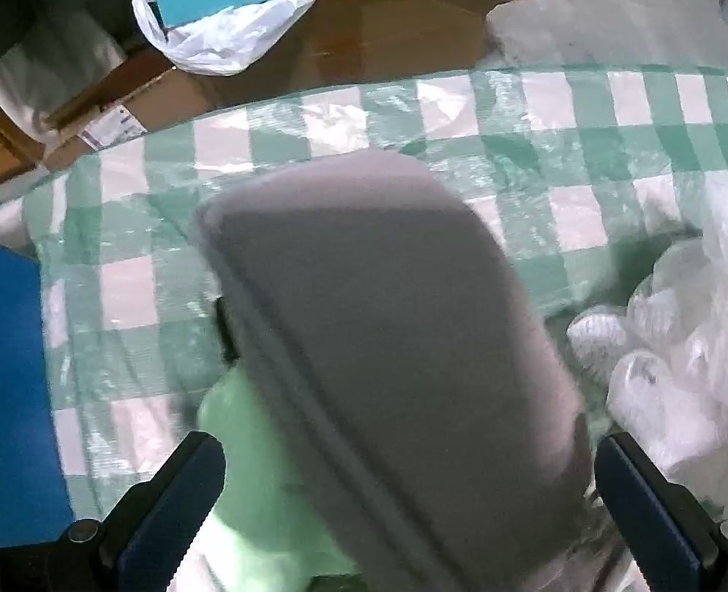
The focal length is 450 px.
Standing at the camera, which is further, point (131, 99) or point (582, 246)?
point (131, 99)

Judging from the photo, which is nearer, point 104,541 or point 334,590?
point 104,541

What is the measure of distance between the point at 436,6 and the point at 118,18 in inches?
20.50

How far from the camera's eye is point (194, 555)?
0.18 metres

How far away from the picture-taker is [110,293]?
0.661ft

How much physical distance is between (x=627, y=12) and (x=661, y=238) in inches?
33.62

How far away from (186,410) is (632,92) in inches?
12.04

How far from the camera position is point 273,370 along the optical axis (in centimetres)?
14.0

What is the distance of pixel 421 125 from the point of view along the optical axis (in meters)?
0.22

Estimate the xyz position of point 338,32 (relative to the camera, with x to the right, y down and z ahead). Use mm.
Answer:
(-31, -261, 390)

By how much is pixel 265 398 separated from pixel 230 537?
57mm

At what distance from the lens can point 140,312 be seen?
20.2 cm

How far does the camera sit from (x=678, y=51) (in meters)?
0.68

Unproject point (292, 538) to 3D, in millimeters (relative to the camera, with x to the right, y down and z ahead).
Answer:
(-27, 85, 141)

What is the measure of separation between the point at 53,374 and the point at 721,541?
10.96 inches

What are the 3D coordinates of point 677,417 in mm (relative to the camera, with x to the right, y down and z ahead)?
(107, 42, 123)

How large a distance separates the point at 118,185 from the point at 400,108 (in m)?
0.16

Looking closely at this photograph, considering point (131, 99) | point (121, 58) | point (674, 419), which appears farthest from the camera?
point (121, 58)

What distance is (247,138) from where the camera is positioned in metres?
0.22

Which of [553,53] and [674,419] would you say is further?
[553,53]

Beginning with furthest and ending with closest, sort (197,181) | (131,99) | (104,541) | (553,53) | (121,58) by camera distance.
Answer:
(553,53) → (121,58) → (131,99) → (197,181) → (104,541)

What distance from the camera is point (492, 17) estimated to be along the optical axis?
0.69 m

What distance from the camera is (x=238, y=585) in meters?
0.14
